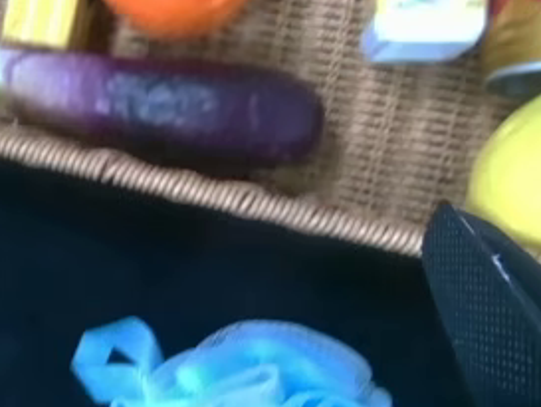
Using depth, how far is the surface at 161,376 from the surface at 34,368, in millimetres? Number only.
86
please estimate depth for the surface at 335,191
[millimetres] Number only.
306
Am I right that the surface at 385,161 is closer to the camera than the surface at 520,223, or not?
No
